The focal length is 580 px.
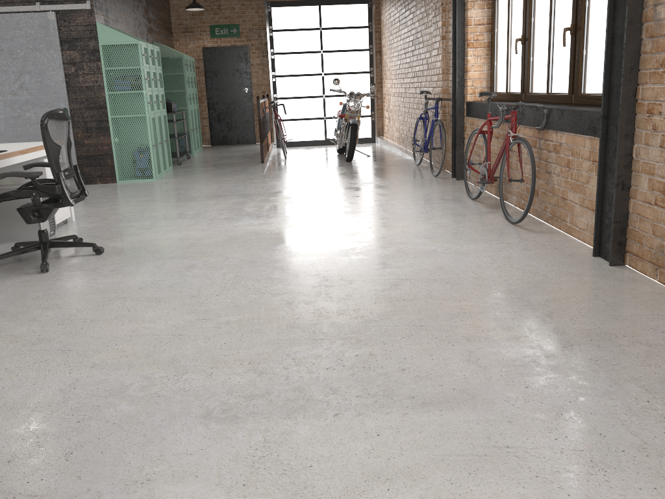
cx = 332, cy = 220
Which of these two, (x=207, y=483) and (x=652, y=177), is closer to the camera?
(x=207, y=483)

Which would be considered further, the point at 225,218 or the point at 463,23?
the point at 463,23

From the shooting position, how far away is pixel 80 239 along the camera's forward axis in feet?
15.2

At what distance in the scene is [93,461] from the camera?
186cm

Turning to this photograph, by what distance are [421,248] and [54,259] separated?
2.68 meters

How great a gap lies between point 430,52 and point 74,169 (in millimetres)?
5397

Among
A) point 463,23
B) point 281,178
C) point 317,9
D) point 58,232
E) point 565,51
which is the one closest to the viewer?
point 565,51

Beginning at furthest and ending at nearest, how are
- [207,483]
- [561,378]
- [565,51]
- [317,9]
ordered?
1. [317,9]
2. [565,51]
3. [561,378]
4. [207,483]

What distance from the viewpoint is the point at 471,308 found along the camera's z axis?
2959 mm

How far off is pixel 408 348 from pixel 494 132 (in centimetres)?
368

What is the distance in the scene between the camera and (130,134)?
7.72 metres

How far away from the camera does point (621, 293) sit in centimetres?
308

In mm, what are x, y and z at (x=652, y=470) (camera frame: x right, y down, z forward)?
(946, 737, 1697)

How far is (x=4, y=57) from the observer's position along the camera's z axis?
24.2ft

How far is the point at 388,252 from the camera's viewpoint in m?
4.03

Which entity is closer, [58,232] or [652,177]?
[652,177]

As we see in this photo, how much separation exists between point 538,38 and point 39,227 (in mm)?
4449

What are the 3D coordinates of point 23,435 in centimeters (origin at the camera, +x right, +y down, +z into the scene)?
(-109, 75, 202)

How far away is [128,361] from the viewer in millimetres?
2547

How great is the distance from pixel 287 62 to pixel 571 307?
10575mm

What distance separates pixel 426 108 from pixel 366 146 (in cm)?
517

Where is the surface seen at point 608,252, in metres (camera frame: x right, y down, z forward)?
(1.73, 0.20, 3.60)

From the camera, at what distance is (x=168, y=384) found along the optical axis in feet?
7.65
